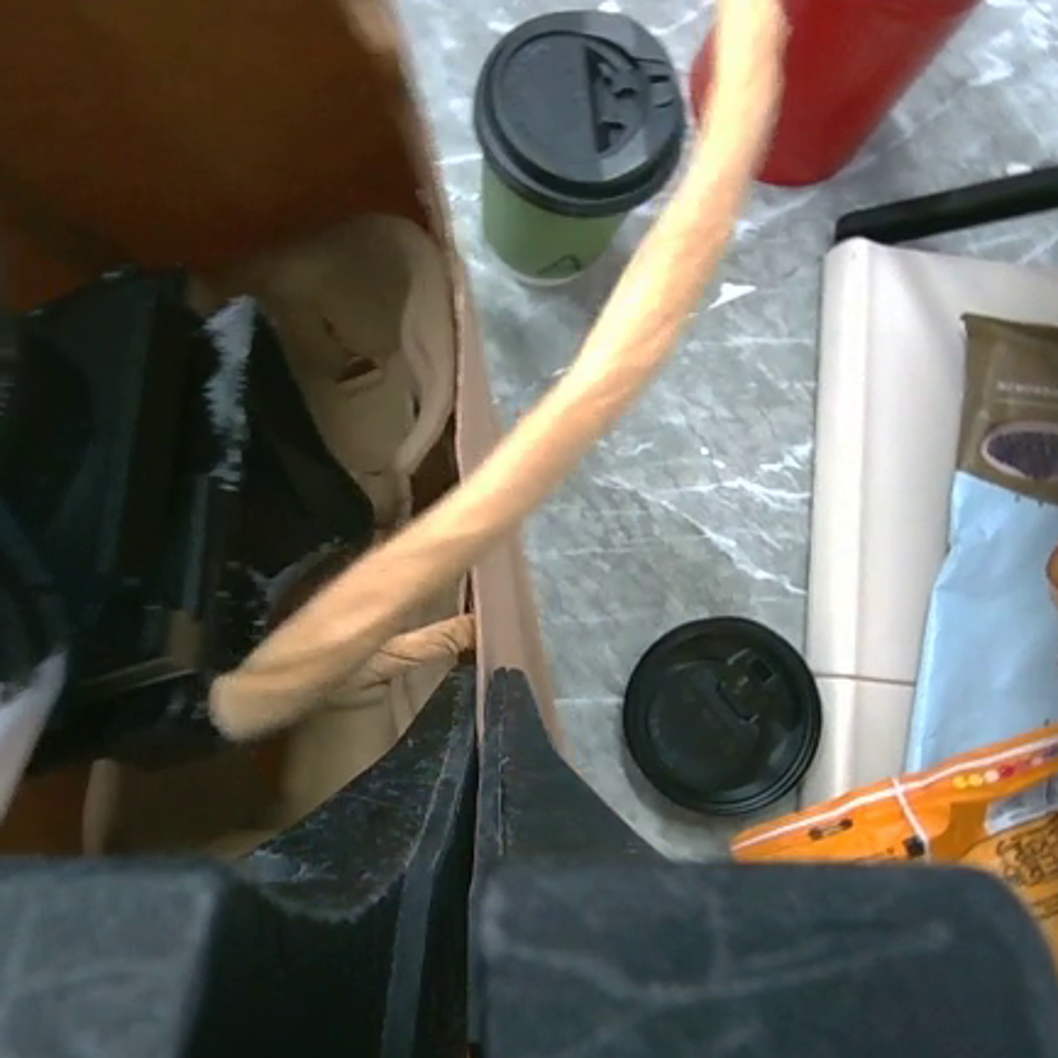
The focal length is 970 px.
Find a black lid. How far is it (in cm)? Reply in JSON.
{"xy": [582, 118], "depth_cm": 39.1}
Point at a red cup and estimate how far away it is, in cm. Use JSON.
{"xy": [863, 40], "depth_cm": 42.1}
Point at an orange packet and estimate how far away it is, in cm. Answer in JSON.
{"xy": [1005, 809], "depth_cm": 41.8}
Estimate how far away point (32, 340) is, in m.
0.15
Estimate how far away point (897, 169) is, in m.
0.54
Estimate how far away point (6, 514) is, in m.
0.15
